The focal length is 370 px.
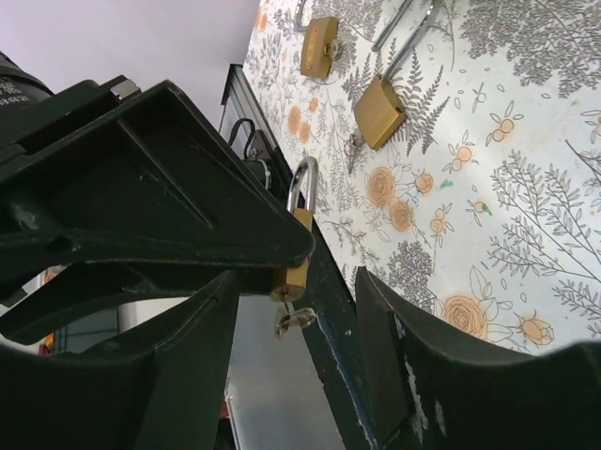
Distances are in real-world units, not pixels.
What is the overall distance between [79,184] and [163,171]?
1.12 inches

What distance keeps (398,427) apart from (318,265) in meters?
0.396

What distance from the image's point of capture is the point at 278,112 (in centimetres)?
57.0

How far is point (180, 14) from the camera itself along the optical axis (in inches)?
25.64

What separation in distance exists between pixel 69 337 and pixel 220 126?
6.468ft

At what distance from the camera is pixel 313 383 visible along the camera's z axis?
0.489 m

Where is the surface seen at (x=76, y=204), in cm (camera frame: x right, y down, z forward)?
(-7.4, -0.8, 12.1)

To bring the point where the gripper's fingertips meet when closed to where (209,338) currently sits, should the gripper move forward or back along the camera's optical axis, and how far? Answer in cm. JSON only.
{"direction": "back", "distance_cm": 5.1}

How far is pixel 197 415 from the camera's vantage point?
0.285ft

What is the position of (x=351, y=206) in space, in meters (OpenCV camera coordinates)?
(0.056, -0.025, 0.408)

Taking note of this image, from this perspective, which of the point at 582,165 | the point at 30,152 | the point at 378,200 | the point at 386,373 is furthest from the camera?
the point at 378,200

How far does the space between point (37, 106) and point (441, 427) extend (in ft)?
0.490

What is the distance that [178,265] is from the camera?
0.529 ft

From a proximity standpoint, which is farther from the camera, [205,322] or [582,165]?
[582,165]

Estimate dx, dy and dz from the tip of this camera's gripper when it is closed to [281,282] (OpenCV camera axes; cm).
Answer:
(-0.6, 0.2, -0.6)

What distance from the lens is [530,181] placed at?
0.237 meters

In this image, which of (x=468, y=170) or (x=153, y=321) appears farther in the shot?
(x=468, y=170)

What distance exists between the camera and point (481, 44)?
266mm

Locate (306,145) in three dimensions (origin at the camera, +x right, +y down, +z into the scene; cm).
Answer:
(0.8, -11.1, 49.4)

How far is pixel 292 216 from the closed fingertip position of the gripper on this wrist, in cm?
2.7

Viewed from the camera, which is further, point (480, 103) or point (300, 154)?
point (300, 154)

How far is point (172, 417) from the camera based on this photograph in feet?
0.231

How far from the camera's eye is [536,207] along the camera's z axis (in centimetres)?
23.3

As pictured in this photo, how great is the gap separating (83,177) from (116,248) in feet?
0.100

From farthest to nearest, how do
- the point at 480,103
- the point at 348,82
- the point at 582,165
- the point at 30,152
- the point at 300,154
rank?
the point at 300,154 > the point at 348,82 > the point at 480,103 > the point at 582,165 > the point at 30,152

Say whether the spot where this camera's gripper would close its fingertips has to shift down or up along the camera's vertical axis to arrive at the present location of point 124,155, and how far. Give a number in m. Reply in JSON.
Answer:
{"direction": "up", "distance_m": 0.046}
